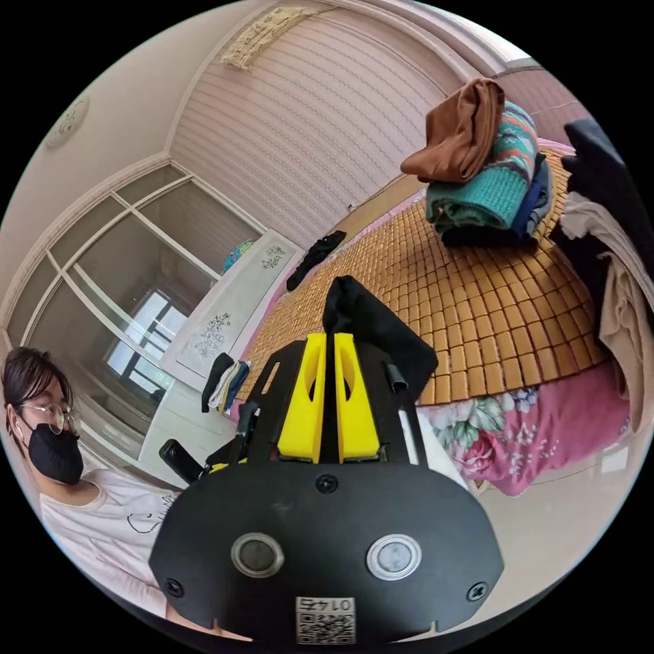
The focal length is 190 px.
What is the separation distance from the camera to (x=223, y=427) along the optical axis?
150.5cm

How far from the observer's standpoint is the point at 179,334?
140.2 cm

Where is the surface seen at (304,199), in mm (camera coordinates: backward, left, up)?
(-1891, 222, 1518)

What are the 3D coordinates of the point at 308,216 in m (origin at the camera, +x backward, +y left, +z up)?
(-2.060, 0.183, 1.386)

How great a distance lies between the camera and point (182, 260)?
1661mm

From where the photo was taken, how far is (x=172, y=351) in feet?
4.367

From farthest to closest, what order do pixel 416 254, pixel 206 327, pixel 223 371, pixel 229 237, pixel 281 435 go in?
pixel 229 237
pixel 206 327
pixel 223 371
pixel 416 254
pixel 281 435

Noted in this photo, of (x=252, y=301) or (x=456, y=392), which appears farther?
(x=252, y=301)

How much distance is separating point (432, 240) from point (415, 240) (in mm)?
83

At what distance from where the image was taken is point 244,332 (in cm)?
175.4

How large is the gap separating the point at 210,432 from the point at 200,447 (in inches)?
6.99

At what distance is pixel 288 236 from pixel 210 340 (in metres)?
1.680

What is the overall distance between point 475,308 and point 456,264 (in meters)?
0.151

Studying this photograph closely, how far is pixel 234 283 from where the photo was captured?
184.1 cm

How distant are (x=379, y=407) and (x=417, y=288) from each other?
452 mm

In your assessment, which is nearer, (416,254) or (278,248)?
(416,254)

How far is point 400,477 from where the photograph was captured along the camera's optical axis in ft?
0.143

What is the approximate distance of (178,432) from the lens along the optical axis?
4.190ft

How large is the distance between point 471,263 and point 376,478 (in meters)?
0.471

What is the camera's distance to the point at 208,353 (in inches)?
59.18

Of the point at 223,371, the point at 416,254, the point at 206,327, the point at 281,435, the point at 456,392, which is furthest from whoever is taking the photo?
the point at 206,327

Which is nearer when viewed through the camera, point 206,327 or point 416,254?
point 416,254

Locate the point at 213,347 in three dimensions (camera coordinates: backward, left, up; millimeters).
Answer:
(-1540, 981, -131)
